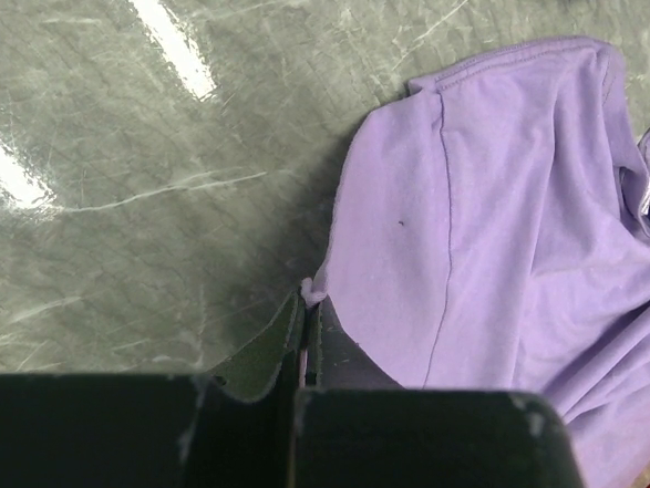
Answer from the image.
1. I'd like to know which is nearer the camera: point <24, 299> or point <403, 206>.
point <24, 299>
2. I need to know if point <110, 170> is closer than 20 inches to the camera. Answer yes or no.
Yes
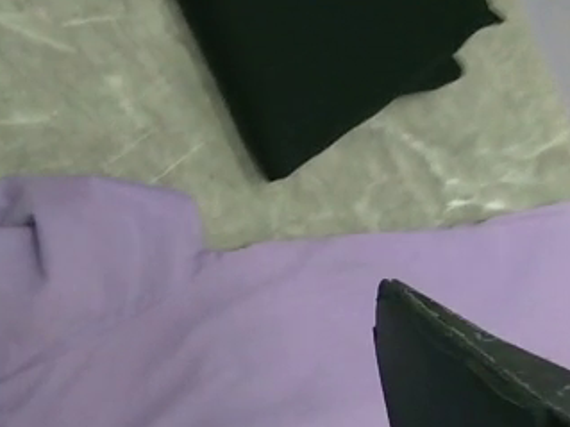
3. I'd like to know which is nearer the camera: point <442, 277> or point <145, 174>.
point <145, 174>
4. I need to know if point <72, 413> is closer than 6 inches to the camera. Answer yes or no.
No
